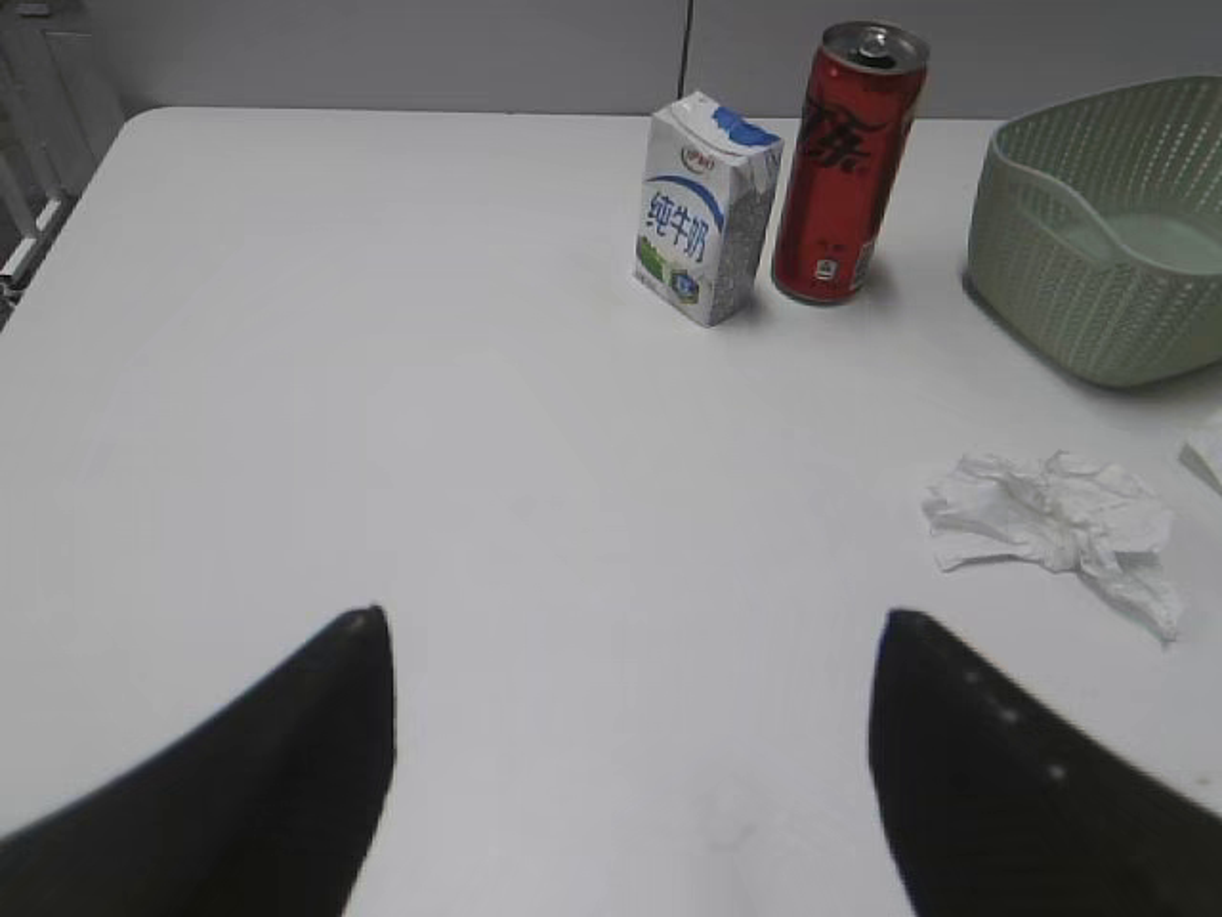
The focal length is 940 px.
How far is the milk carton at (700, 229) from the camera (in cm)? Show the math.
Physical span: about 10.9 cm
Opposite edges: (686, 314), (721, 107)
Apparent span = sqrt((721 - 686)^2 + (314 - 107)^2) = 210 px
Distance from the camera = focal length * physical span / apparent span = 940 * 10.9 / 210 = 48.8 cm
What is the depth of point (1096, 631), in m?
0.393
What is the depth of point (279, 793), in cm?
8.5
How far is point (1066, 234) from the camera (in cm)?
45.9
